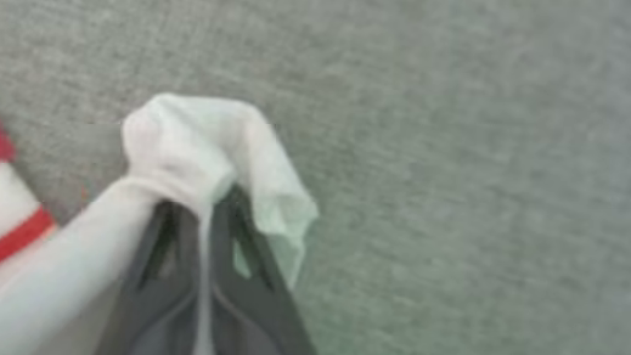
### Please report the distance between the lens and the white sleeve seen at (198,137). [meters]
0.091 m

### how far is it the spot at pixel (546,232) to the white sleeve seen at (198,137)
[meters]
0.065 m

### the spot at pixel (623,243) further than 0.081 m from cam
yes

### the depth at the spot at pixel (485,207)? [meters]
0.111 m

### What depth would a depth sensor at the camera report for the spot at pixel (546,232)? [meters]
0.114 m

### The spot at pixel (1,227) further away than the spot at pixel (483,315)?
no

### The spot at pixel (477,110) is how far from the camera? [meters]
0.110 m

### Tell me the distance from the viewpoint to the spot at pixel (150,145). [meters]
0.091 m

